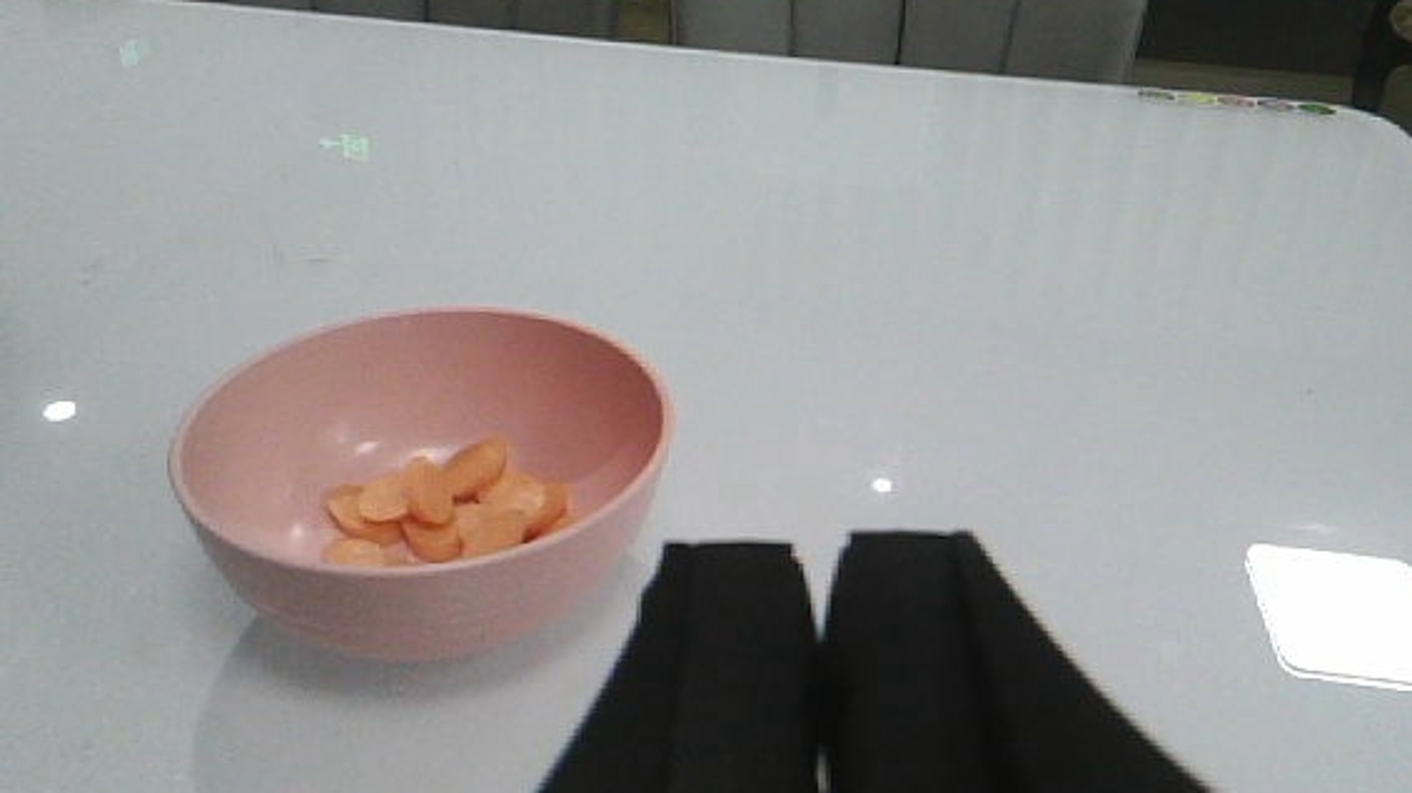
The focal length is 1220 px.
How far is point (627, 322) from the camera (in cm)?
53.6
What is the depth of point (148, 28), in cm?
89.0
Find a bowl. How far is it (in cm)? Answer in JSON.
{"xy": [357, 397], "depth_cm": 40.8}
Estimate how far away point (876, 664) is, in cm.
9.9
